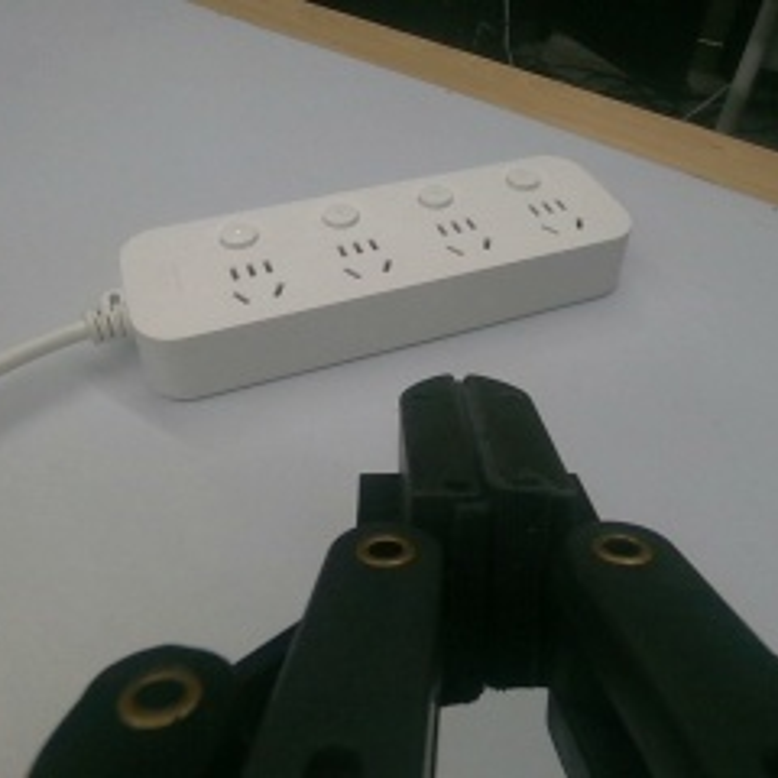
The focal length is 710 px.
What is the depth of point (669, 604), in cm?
6.2
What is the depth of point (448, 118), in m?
0.416
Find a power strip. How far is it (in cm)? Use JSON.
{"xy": [377, 273], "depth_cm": 26.7}
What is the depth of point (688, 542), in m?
0.226
